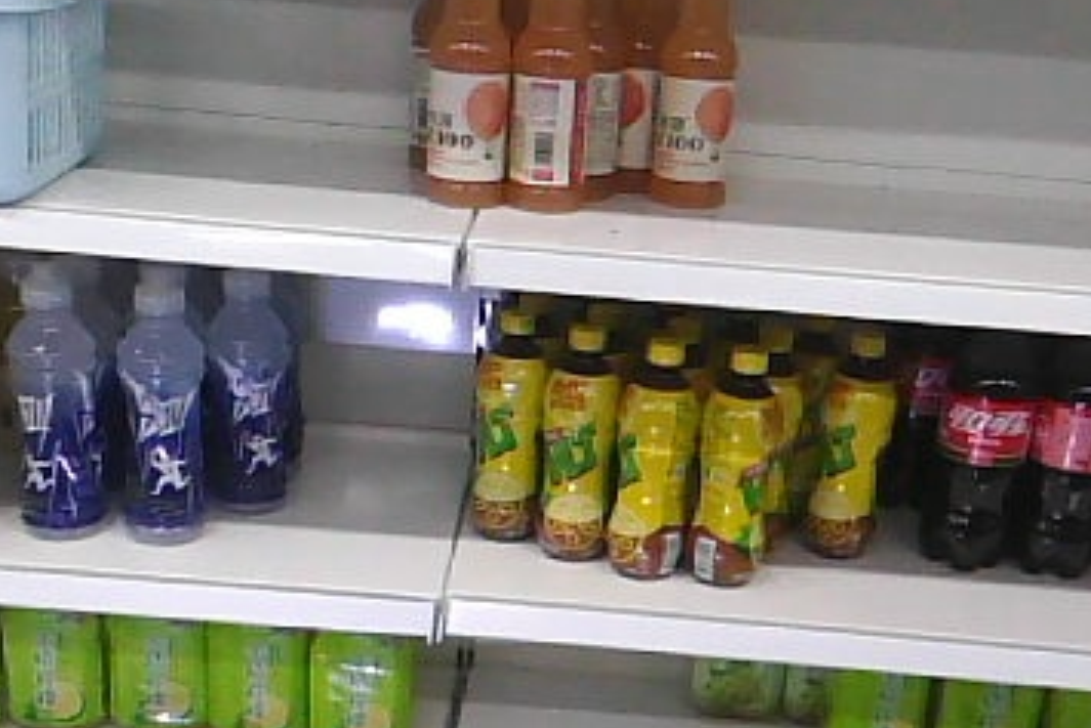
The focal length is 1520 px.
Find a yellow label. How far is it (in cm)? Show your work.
Location: (862, 407)
Endpoints: (840, 521), (864, 381)
Apparent size = √((864 − 840)² + (521 − 381)²) = 142 px
Physical size ≈ 12.9 cm
Distance = focal length × physical size / apparent size = 1520 × 12.9 / 142 = 138.1 cm
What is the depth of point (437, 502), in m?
1.435
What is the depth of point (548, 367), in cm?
130.2
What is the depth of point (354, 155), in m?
1.378
